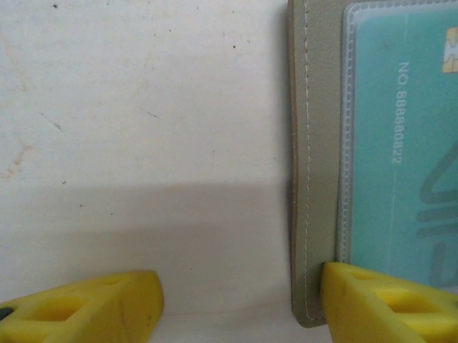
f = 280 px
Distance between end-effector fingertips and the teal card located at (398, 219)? 0.054 m.
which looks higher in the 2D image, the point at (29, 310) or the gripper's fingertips The gripper's fingertips.
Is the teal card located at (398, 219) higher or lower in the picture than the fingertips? Higher.
